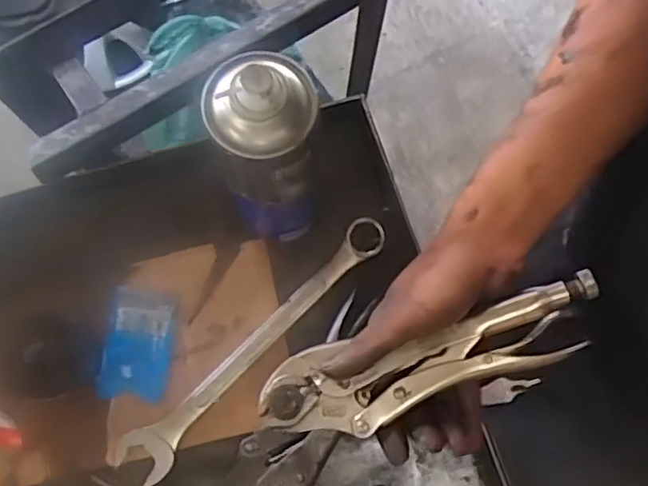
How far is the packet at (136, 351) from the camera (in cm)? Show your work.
Edges: (149, 291), (130, 394)
Actual span across the line of sight ≈ 8.3 cm
Span in the image = √((149 - 130)² + (394 - 291)²) = 105 px
Focal length ≈ 620 px
Distance from the camera = focal length × actual span / span in the image = 620 × 8.3 / 105 = 49.0 cm
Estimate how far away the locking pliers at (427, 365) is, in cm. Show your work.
Edges: (261, 393), (598, 296)
Actual span across the line of sight ≈ 21.9 cm
Span in the image = √((598 - 261)² + (393 - 296)²) = 351 px
Distance from the camera = focal length × actual span / span in the image = 620 × 21.9 / 351 = 38.7 cm
